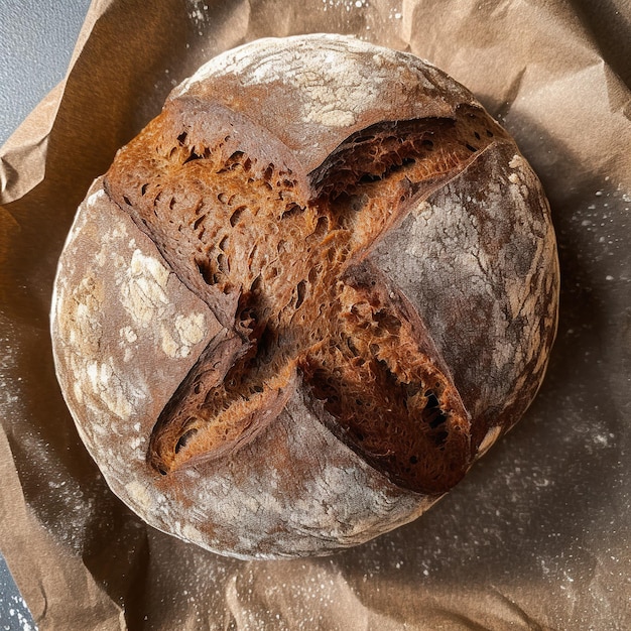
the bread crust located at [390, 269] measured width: 23.0 cm
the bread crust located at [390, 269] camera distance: 35.3 cm
